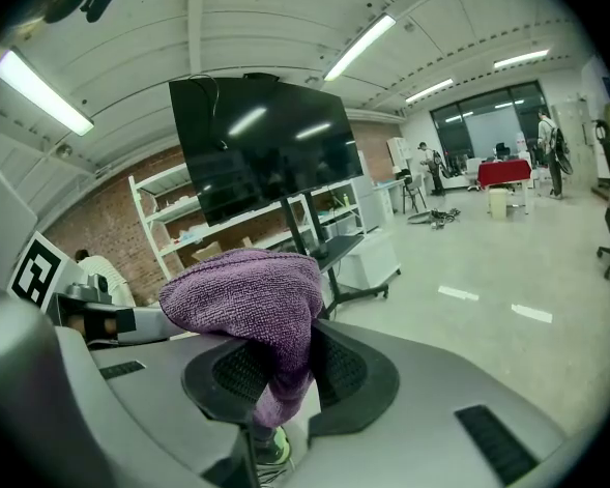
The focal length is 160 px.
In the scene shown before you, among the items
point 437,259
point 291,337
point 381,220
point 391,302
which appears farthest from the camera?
point 381,220

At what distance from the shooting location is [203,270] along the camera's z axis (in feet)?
0.30

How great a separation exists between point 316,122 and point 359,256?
3.420ft

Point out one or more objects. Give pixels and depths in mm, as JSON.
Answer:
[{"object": "screen", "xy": [262, 142], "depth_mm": 699}, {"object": "purple cloth", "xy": [250, 298], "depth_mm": 78}]

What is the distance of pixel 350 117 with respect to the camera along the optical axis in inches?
121.95

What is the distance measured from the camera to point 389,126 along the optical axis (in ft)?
12.82

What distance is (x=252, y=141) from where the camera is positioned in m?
0.66

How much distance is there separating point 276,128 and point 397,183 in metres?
3.50

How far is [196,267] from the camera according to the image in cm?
9.5

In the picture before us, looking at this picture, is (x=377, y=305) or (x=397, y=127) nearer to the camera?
(x=377, y=305)

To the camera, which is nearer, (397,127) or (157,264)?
(157,264)

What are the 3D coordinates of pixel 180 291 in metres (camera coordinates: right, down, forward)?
(-0.077, 0.030, 0.079)

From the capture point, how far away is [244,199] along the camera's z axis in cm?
67.6

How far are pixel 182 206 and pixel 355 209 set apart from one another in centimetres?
261.9

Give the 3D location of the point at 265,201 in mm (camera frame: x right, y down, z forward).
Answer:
(-193, -210, 744)

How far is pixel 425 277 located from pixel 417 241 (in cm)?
81.7

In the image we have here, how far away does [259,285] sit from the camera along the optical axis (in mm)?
85

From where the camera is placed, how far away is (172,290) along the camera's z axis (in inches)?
3.27
